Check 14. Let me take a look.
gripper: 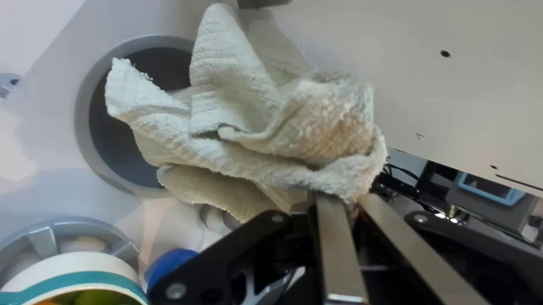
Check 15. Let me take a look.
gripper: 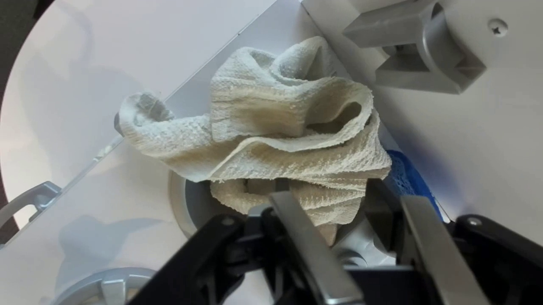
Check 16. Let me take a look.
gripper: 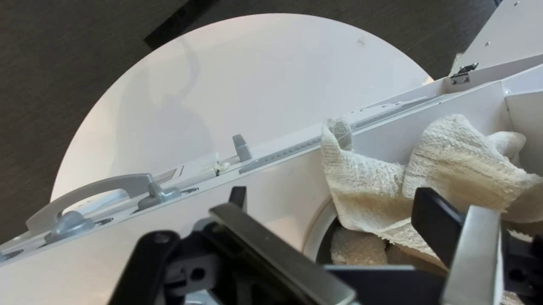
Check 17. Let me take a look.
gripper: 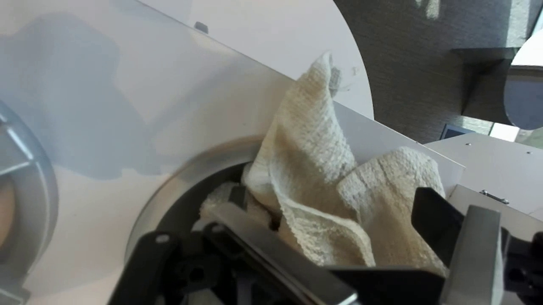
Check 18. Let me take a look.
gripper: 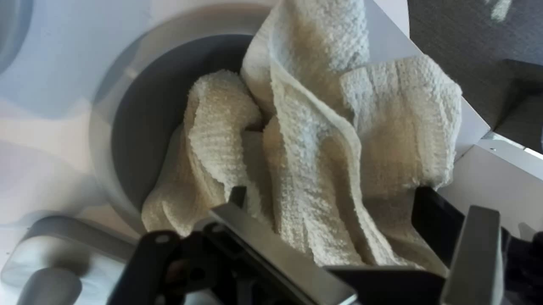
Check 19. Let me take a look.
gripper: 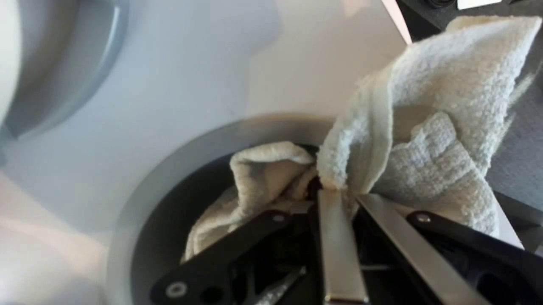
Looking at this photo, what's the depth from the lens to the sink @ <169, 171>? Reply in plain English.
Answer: The depth of the sink @ <169, 171> is 13.1 centimetres.
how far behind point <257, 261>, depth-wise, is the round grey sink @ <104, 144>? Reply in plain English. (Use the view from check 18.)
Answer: The camera's distance to the round grey sink @ <104, 144> is greater than its distance to point <257, 261> by 8.1 centimetres.
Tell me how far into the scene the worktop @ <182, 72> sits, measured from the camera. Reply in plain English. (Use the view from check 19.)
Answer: The camera's distance to the worktop @ <182, 72> comes out to 12.2 centimetres.
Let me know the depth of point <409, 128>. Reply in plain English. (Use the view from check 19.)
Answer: Point <409, 128> has a depth from the camera of 12.6 centimetres.
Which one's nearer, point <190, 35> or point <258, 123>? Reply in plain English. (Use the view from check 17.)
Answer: Between point <258, 123> and point <190, 35>, the nearer to the camera turns out to be point <190, 35>.
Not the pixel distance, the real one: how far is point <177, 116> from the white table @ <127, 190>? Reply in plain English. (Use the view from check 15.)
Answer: The distance of point <177, 116> from the white table @ <127, 190> is about 7.3 centimetres.
